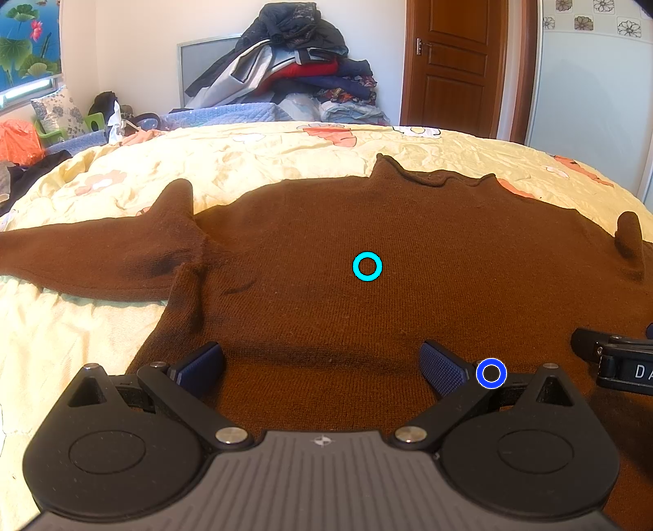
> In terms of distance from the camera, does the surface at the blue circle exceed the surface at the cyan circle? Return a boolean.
False
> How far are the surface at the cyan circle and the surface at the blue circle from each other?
0.12 metres
